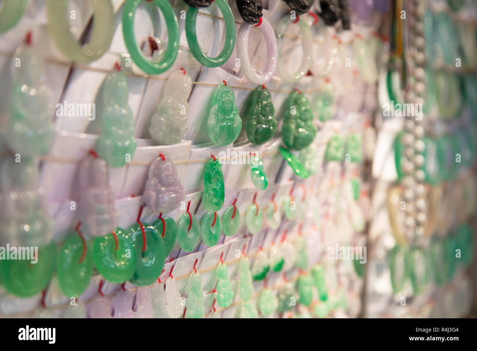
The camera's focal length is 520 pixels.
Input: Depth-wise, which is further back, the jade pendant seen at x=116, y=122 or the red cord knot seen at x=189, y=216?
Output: red cord knot
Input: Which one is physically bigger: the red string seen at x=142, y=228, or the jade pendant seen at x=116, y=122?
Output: jade pendant
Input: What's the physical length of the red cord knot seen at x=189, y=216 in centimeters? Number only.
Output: 2.7
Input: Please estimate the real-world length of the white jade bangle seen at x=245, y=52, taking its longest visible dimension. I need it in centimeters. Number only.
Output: 6.2
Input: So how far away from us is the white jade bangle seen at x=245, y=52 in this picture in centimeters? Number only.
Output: 47.7
